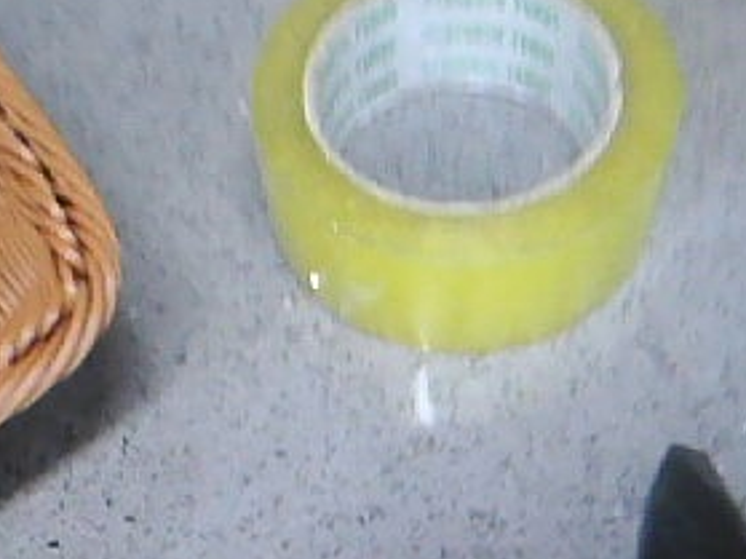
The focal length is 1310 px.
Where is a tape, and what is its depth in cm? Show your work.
Position in the image: (450, 12)
Opposite edges: (256, 82), (657, 196)
Apparent size = sqrt((657 - 256)^2 + (196 - 82)^2) = 417 px
Real size: about 10.6 cm
Distance = focal length * real size / apparent size = 1310 * 10.6 / 417 = 33.3 cm
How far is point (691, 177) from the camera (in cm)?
37.4
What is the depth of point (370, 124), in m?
0.393
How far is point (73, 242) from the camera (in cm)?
29.6
